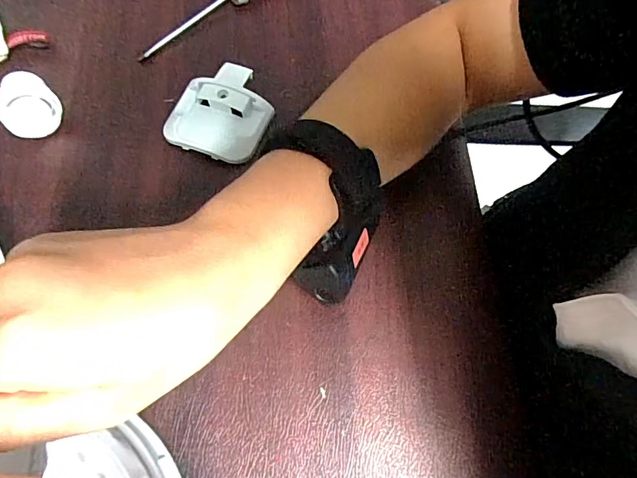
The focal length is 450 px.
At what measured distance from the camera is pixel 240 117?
34.7 cm

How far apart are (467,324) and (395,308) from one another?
49 millimetres

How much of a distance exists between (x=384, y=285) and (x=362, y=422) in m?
0.09

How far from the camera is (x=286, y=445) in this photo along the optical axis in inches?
10.56

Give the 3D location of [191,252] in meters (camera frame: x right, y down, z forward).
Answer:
(-0.050, 0.005, 0.179)

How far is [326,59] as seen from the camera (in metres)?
0.39

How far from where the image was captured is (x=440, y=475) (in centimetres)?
26.3

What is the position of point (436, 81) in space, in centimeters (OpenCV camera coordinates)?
(7.0, -9.3, 26.8)

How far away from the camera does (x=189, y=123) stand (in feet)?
1.12

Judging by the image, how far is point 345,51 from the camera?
1.304ft

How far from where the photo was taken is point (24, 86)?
1.109 feet

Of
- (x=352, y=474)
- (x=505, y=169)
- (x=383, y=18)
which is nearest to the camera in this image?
(x=352, y=474)

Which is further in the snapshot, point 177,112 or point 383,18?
point 383,18

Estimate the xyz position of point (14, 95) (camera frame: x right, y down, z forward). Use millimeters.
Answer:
(-225, -106, 335)

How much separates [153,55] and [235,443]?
312 millimetres

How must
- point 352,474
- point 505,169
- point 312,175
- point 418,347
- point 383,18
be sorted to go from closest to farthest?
point 312,175 < point 352,474 < point 418,347 < point 383,18 < point 505,169

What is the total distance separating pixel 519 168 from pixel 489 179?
0.03 meters

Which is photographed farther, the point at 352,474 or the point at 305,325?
the point at 305,325

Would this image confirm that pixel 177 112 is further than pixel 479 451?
Yes

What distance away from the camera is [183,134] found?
0.34 metres

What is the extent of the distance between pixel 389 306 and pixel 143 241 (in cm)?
17.5

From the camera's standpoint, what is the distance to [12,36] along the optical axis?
1.244 ft

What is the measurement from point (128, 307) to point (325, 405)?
15.9cm
